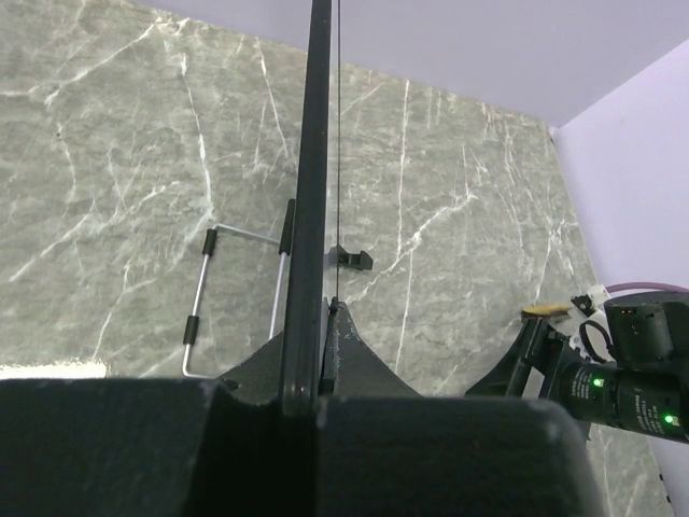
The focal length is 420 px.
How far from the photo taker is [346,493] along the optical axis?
2.9 centimetres

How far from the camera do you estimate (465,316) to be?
546 mm

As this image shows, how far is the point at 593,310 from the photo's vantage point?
449mm

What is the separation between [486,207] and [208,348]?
17.81 inches

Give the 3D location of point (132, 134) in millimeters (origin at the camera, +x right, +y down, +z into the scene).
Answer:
(-214, -129, 425)

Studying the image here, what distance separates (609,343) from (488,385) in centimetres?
13.2

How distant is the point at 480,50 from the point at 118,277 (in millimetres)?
578

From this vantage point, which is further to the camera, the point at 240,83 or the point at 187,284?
the point at 240,83

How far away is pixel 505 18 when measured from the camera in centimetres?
57.3

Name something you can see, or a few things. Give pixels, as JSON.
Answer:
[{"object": "wire stand", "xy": [231, 302]}, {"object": "small yellow block", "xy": [546, 310]}]

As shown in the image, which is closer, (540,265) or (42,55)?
(42,55)

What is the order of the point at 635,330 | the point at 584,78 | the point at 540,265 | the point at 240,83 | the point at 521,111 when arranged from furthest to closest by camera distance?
the point at 521,111 > the point at 584,78 > the point at 540,265 > the point at 240,83 > the point at 635,330

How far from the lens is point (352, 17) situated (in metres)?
0.54

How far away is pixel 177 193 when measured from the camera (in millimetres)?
426

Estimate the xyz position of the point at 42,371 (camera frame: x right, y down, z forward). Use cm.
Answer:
(-23.6, 8.6, 32.8)

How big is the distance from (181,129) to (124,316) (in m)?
0.21

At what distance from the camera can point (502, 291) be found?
1.941 ft

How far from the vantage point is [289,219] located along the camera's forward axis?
47.3 cm
